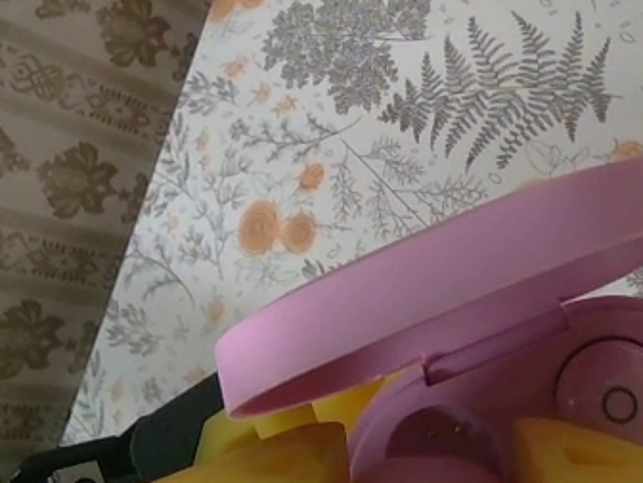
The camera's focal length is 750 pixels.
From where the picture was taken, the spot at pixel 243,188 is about 564 millimetres away.
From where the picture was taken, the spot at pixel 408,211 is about 458 millimetres away.
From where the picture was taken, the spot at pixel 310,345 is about 74 millimetres away.
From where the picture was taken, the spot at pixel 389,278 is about 70 millimetres away.
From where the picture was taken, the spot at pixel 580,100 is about 394 millimetres away.
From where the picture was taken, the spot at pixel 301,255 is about 510 millimetres away.
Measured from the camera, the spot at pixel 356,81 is 510 millimetres away.
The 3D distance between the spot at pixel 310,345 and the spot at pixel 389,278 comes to 11 millimetres.
